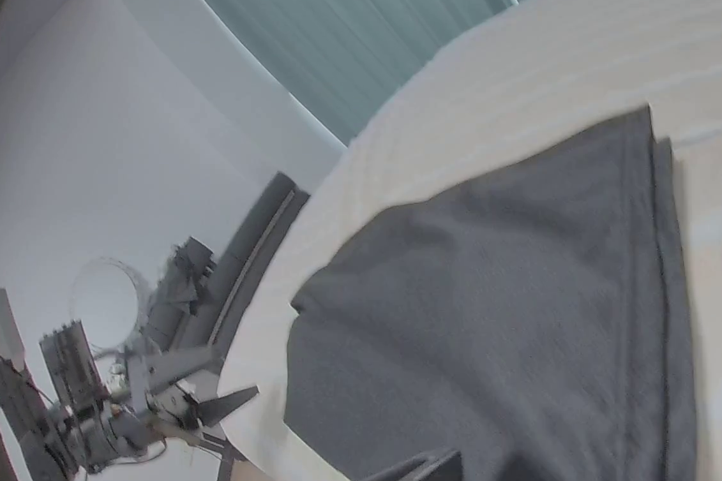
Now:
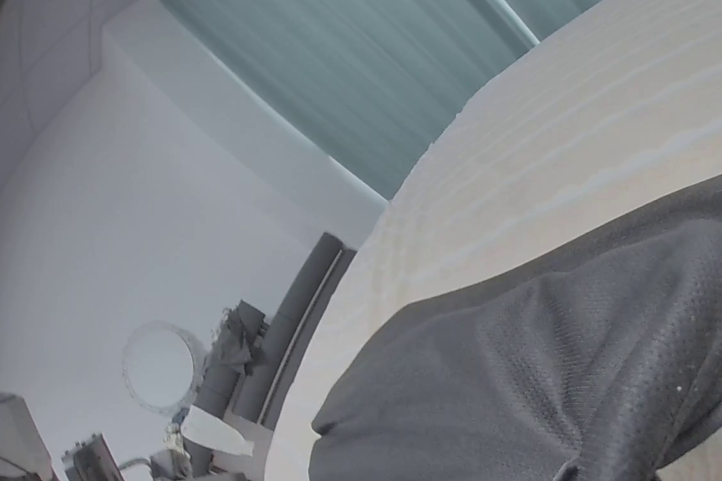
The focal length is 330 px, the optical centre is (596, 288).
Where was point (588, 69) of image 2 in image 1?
[559, 36]
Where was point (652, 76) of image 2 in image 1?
[608, 48]
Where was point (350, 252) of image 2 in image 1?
[302, 194]
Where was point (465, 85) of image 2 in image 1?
[438, 35]
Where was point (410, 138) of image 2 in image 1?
[376, 82]
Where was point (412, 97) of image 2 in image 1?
[383, 41]
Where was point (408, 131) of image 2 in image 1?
[375, 75]
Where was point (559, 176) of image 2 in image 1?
[523, 117]
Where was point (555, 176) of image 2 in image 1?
[519, 117]
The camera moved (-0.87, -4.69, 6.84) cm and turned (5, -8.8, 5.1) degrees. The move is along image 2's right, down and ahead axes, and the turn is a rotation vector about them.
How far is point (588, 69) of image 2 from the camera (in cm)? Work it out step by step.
Match in image 1: (559, 36)
Lens distortion: too large to triangulate
Estimated depth ≈ 38.4 cm
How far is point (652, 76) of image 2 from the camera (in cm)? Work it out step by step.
Match in image 1: (608, 48)
Lens distortion: too large to triangulate
Estimated depth ≈ 25.6 cm
